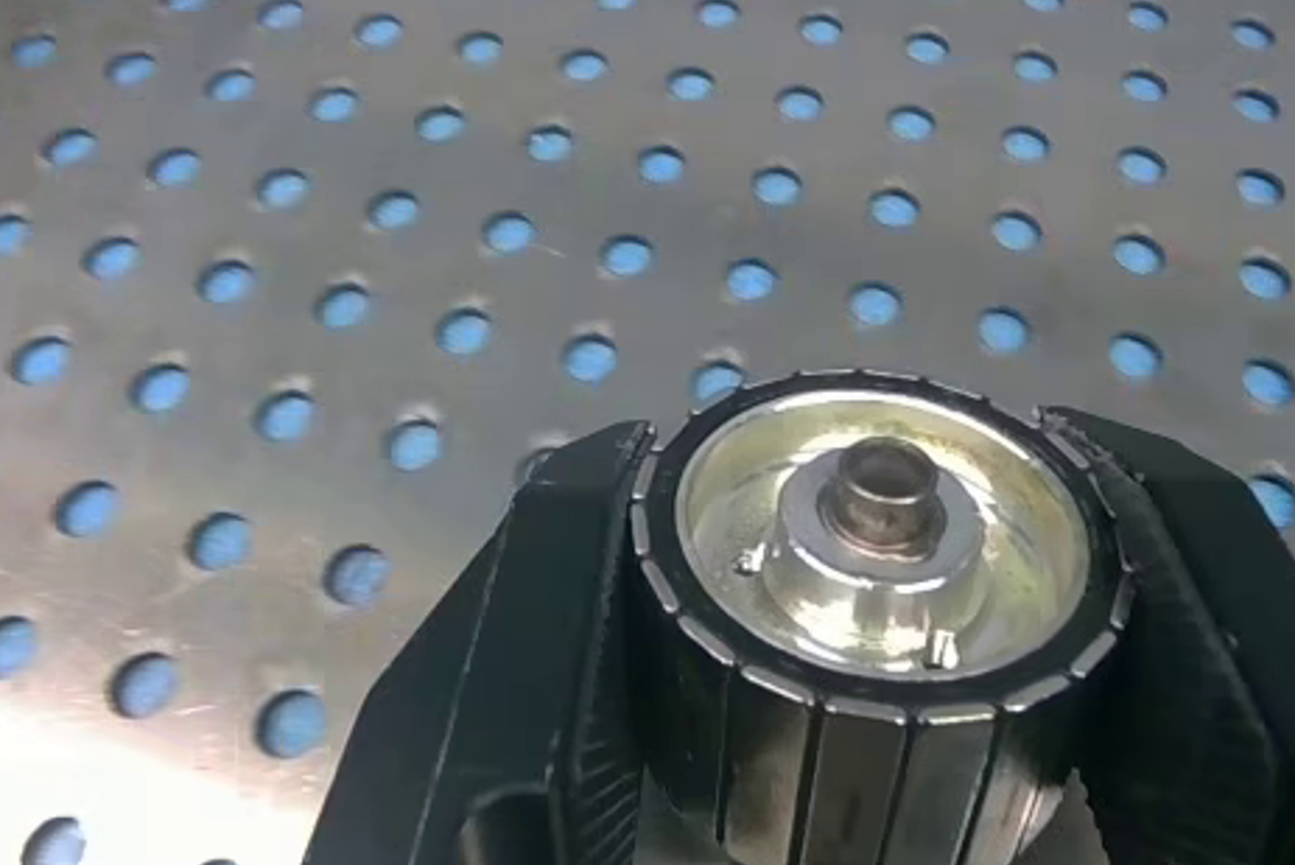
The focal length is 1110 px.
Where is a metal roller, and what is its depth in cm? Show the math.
Location: (885, 592)
Edge pixels: (636, 635), (1117, 635)
Size in pixels = 1117 − 636 = 481 px
Actual size ≈ 3.3 cm
Depth = focal length × actual size ÷ size in pixels = 1110 × 3.3 ÷ 481 = 7.6 cm
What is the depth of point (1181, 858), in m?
0.07
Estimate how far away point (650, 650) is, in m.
0.08
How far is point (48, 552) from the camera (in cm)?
11.9
